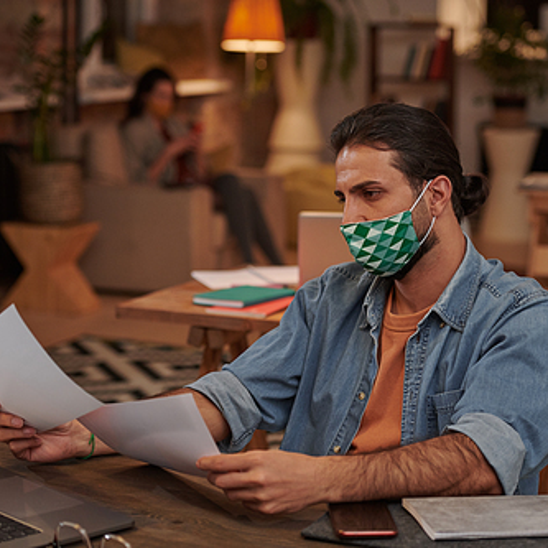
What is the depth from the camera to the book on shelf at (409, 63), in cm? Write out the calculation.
Edges: (413, 43), (404, 78)
True size across the view ≈ 27.1 cm
Apparent size = sqrt((413 - 404)^2 + (78 - 43)^2) = 36 px
Focal length ≈ 990 px
Depth = focal length * true size / apparent size = 990 * 27.1 / 36 = 745.2 cm
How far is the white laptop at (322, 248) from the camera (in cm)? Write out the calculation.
Edges: (301, 211), (301, 286)
True size across the view ≈ 18.0 cm
Apparent size = 286 - 211 = 75 px
Depth = focal length * true size / apparent size = 990 * 18.0 / 75 = 237.6 cm
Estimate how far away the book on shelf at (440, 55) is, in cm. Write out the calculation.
Edges: (442, 38), (435, 80)
True size across the view ≈ 31.4 cm
Apparent size = sqrt((442 - 435)^2 + (80 - 38)^2) = 43 px
Depth = focal length * true size / apparent size = 990 * 31.4 / 43 = 722.9 cm
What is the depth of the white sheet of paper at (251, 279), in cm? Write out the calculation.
Edges: (194, 279), (299, 273)
True size across the view ≈ 29.1 cm
Apparent size = sqrt((299 - 194)^2 + (279 - 273)^2) = 105 px
Depth = focal length * true size / apparent size = 990 * 29.1 / 105 = 274.4 cm
